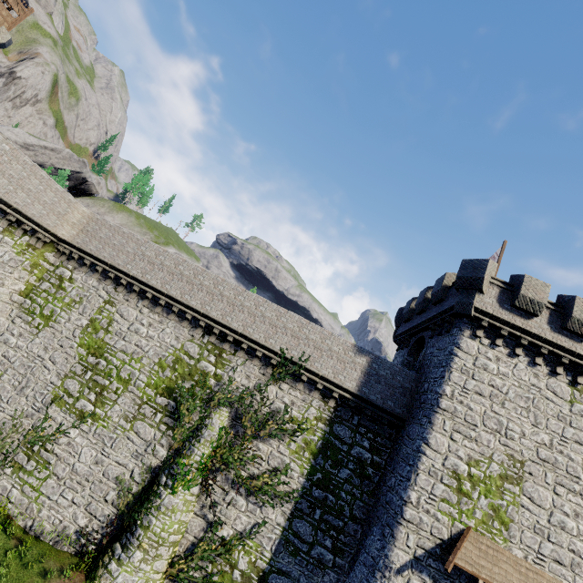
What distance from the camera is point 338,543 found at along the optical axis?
1463cm

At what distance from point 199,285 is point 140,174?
236 ft

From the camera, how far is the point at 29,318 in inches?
720

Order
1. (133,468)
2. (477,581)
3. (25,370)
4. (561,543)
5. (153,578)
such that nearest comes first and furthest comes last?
(477,581), (561,543), (153,578), (133,468), (25,370)

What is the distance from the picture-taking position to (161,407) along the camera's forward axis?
655 inches

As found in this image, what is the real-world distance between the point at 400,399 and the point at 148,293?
16.5m

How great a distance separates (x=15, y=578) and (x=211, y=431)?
30.0 feet

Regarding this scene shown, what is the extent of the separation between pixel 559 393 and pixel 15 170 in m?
30.0

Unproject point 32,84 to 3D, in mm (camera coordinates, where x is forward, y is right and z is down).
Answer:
(60344, -53649, -42901)

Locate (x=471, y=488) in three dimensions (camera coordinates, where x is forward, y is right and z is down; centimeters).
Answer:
(1284, 792, 868)

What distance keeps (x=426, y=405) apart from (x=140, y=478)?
1541 cm

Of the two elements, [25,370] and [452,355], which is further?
[25,370]

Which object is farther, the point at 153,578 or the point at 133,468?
the point at 133,468

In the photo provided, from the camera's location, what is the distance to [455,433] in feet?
44.4

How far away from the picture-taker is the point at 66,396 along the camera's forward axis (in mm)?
16812

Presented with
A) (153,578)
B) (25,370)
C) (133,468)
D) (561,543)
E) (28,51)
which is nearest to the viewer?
(561,543)

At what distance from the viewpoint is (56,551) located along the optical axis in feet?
46.8

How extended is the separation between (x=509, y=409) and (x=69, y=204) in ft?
91.4

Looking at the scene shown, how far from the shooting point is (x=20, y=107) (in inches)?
2327

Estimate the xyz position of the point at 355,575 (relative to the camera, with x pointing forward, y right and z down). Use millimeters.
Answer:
(12594, 2775, 12259)

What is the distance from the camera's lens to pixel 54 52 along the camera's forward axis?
67.5 m

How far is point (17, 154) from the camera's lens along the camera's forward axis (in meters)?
15.3

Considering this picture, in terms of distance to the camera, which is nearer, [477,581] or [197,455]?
[477,581]
